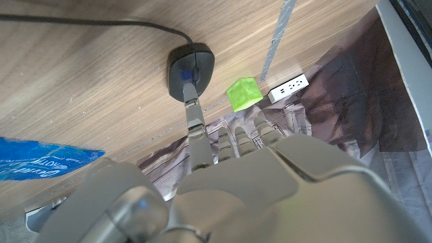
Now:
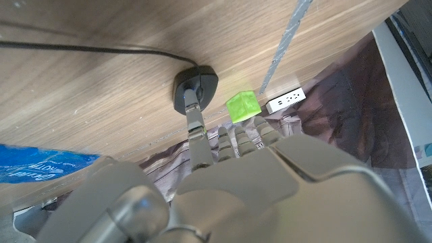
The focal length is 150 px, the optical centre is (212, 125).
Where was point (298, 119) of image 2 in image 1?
[302, 107]
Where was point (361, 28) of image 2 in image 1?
[364, 1]
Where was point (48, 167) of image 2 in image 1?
[52, 162]
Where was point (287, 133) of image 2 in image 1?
[290, 122]
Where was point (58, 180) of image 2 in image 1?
[64, 178]
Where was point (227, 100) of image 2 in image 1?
[228, 89]
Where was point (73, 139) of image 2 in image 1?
[73, 132]
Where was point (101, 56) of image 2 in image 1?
[89, 31]
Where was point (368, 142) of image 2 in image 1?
[375, 126]
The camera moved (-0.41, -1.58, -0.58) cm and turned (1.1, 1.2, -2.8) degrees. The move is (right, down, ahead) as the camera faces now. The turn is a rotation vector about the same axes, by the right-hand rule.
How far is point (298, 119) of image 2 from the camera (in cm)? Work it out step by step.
Match in image 1: (302, 107)
Lens distortion: small
Corrected for the turn = (302, 107) rotated by (-1.1, -1.2, 2.8) degrees = (298, 114)
Disparity in y = 114 - 119 = -5 px, too small to triangulate
Depth by eye ≈ 65.7 cm
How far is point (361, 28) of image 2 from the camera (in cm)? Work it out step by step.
Match in image 1: (364, 1)
Lens distortion: small, but non-square pixels can throw off triangulation
Depth by eye ≈ 26.2 cm
